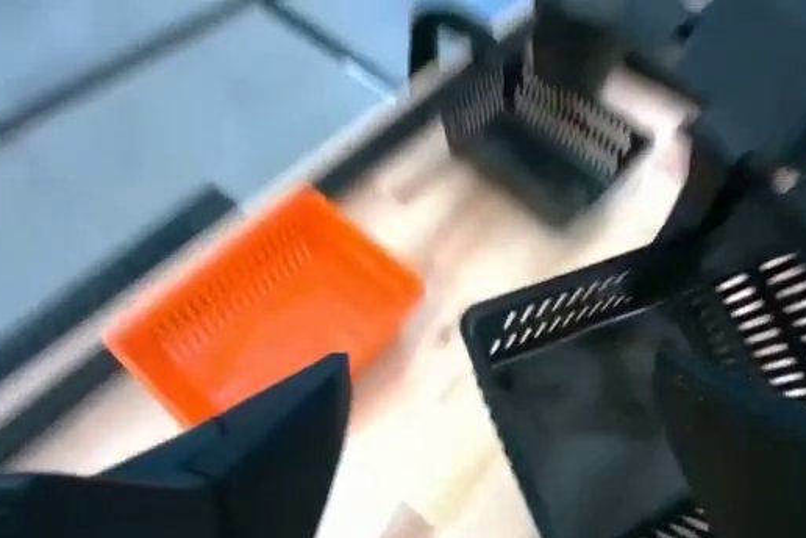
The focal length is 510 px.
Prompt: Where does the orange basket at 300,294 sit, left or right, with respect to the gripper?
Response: Left.

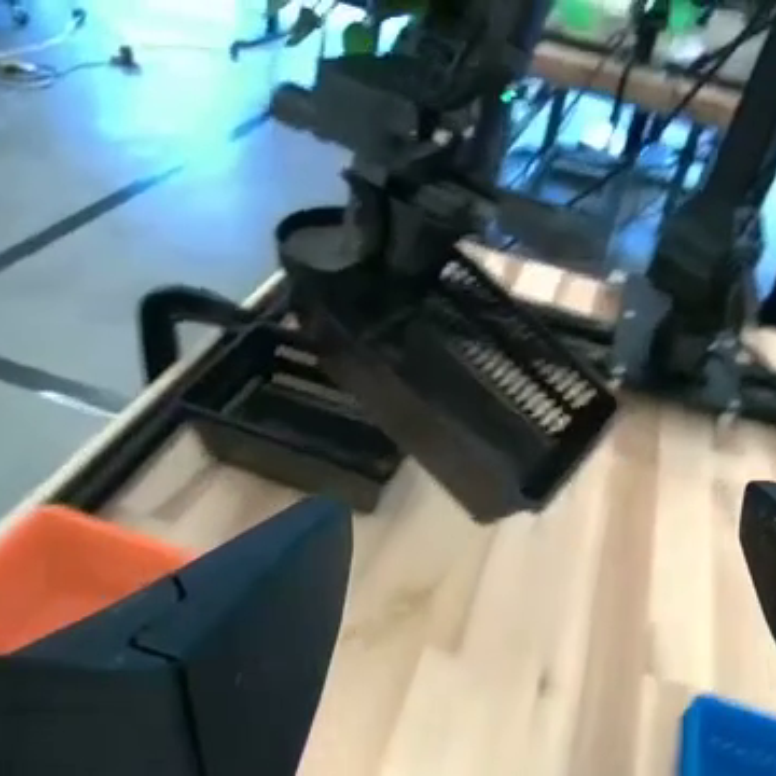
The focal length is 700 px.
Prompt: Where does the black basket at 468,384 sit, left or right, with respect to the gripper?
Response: Left.

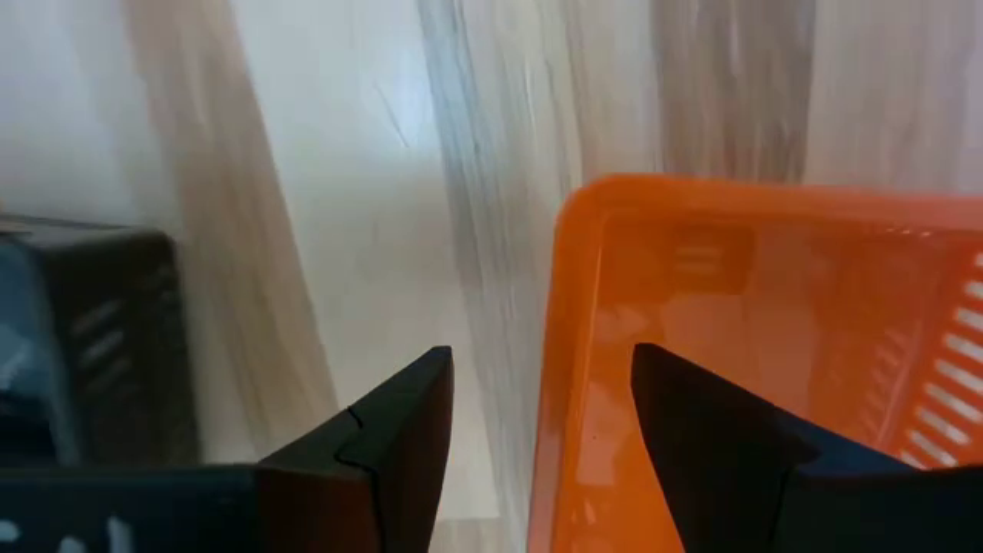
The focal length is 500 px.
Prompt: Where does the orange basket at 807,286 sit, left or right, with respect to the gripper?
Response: Right.

